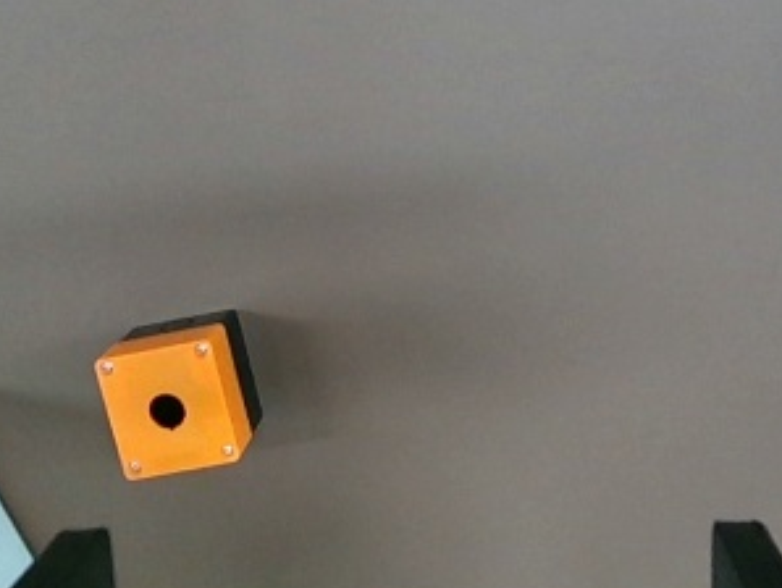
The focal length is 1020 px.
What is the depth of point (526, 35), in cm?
62.4
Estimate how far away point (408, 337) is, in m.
0.659
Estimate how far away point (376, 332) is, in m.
0.659
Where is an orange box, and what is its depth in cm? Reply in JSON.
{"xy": [179, 395], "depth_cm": 60.0}
